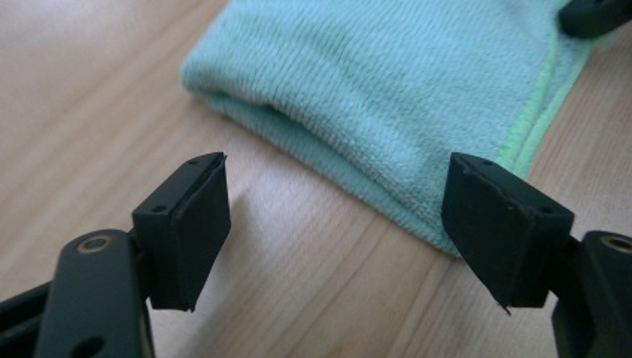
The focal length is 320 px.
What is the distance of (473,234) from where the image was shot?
0.08 m

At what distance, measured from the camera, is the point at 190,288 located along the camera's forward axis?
7.3 centimetres

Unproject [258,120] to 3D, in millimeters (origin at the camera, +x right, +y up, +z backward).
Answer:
(-21, 22, -118)

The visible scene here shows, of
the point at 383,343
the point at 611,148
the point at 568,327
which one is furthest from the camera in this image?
the point at 611,148

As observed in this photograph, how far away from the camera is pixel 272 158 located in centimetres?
12.0

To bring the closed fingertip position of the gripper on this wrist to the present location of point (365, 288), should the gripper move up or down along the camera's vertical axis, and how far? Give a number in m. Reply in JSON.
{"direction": "down", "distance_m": 0.034}

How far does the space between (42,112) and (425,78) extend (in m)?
0.14

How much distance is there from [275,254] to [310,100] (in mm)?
52

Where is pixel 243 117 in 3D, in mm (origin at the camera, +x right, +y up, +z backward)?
(-27, 23, -119)

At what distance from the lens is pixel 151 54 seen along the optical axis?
0.13m

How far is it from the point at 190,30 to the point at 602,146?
0.18 m

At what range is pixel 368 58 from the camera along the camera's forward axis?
0.352ft

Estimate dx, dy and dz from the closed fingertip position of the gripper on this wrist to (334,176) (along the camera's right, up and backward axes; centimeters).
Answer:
(-0.3, 0.3, -0.3)

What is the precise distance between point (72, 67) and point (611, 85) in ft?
0.74

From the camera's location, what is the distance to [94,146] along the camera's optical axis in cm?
11.9

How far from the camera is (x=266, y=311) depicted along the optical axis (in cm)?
10.2

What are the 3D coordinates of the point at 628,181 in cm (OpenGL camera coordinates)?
(11.9, -0.1, -12.3)

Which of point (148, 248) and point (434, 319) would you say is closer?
point (148, 248)

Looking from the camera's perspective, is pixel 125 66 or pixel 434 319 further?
pixel 125 66

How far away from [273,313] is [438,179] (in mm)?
67

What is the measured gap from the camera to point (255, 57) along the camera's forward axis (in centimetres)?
10.5

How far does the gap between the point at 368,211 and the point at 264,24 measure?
0.07 m

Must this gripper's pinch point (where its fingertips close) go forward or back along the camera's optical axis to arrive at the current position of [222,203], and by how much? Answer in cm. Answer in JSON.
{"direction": "back", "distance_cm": 2.0}

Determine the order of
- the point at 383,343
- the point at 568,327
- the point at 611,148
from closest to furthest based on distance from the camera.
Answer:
the point at 568,327 < the point at 383,343 < the point at 611,148

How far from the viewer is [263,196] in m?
0.12

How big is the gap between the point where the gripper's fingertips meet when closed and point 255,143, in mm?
37

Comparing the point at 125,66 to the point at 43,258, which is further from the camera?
the point at 125,66
